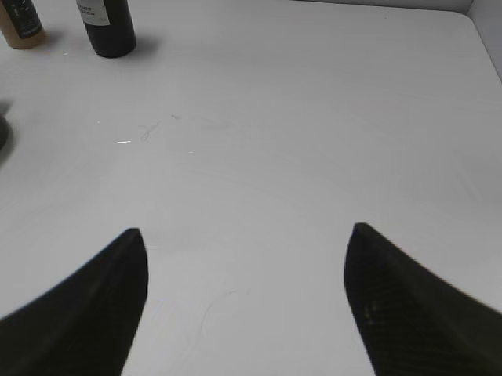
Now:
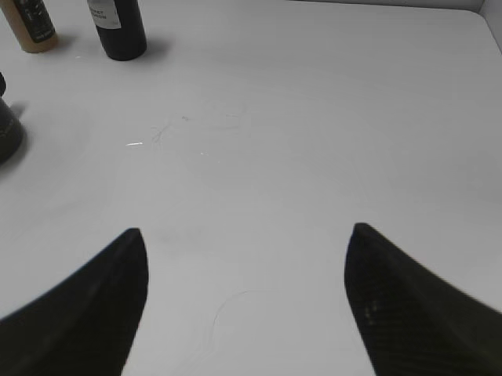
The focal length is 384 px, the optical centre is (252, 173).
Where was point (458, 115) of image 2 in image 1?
[446, 116]
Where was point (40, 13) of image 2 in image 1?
[27, 9]
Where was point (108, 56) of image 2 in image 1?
[96, 53]
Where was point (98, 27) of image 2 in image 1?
[86, 23]
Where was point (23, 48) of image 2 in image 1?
[9, 44]
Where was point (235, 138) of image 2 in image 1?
[225, 137]
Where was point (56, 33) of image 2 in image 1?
[44, 29]
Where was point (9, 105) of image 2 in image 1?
out of view
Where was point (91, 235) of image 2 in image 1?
[77, 235]
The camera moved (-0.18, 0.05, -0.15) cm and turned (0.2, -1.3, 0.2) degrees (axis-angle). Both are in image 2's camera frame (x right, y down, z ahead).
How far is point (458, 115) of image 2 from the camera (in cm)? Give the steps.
Same point in image 1: (446, 116)
Lens distortion: small
With the camera's turn undone = (446, 116) rotated by (-0.2, 1.3, -0.2) degrees = (457, 116)
Parallax in x = 457 - 458 = -1 px, too small to triangulate
Depth by eye ≈ 45.5 cm
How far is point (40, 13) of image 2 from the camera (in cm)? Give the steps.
Same point in image 1: (27, 9)
Lens distortion: small
With the camera's turn undone = (27, 9) rotated by (-0.2, 1.3, -0.2) degrees = (38, 13)
Parallax in x = 38 - 40 = -2 px, too small to triangulate
Depth by eye ≈ 51.0 cm
